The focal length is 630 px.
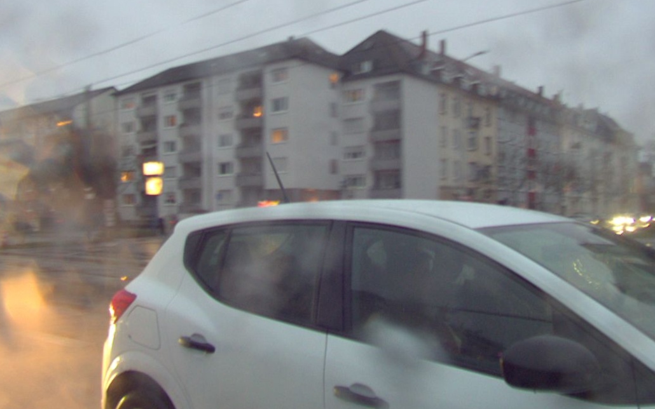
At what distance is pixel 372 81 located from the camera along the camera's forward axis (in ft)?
194

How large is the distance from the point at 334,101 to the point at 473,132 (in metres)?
16.6

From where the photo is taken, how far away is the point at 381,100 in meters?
60.0

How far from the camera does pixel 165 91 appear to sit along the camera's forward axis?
66.4m

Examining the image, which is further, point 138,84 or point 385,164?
point 138,84

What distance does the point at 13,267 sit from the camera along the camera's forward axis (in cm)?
2684

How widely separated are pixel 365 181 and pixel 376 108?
6.67 meters

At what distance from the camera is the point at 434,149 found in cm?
6201

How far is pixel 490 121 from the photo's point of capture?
73202 millimetres

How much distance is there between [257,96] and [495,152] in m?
30.8

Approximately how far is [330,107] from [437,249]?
5787cm

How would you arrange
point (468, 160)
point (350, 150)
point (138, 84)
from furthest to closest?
1. point (138, 84)
2. point (468, 160)
3. point (350, 150)

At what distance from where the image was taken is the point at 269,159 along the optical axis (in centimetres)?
5754

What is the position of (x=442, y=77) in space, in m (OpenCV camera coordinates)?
(11.66, -12.61, 64.96)

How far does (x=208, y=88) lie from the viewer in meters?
62.5

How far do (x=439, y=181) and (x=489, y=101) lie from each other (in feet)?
50.6

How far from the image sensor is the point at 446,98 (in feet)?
211

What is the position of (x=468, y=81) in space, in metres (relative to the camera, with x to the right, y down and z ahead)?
(15.30, -13.01, 69.66)

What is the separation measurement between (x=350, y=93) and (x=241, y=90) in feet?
34.1

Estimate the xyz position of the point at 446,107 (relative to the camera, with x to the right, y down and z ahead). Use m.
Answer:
(11.95, -9.56, 64.32)

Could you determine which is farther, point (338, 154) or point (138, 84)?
point (138, 84)

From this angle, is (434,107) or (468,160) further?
(468,160)

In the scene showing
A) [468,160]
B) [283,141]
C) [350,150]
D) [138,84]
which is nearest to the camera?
[283,141]
